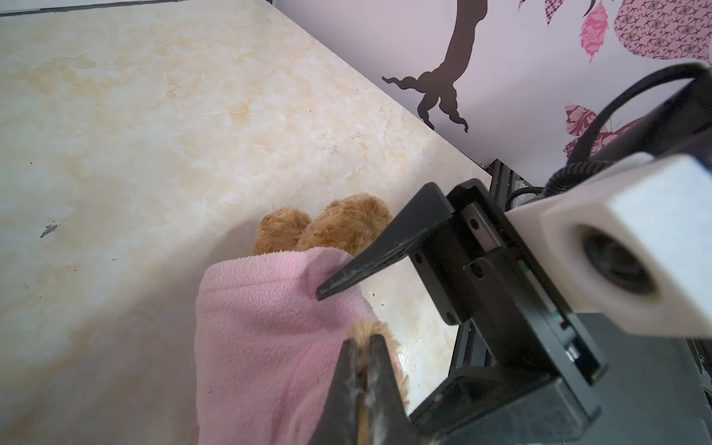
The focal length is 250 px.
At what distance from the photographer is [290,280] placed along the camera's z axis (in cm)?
13.7

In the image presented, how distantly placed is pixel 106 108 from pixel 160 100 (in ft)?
0.19

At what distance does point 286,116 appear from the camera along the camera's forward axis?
0.42 metres

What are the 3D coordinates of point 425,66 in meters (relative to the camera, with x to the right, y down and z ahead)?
(0.157, -0.322, 0.591)

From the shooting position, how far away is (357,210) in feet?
0.63

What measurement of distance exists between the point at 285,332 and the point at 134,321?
0.18 meters

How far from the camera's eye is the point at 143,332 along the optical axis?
8.43 inches

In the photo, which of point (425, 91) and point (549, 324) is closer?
point (549, 324)

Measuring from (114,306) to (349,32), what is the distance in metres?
0.68

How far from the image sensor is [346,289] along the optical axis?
138 mm

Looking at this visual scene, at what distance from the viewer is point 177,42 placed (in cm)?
41.6

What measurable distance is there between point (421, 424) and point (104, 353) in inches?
9.78

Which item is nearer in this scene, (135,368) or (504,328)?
(504,328)

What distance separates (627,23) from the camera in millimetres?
411

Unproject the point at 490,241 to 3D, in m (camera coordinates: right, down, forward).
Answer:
(0.069, 0.014, 0.131)

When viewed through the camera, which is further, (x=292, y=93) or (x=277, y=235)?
(x=292, y=93)

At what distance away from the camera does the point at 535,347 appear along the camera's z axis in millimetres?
109
